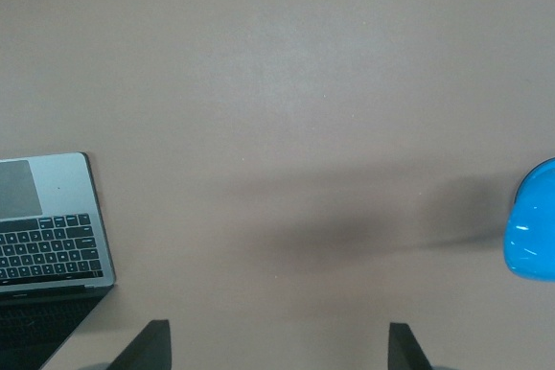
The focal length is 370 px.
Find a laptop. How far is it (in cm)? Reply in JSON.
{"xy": [55, 262], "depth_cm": 57.0}
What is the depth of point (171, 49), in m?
0.507
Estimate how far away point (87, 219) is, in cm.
55.4
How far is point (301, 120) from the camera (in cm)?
52.7
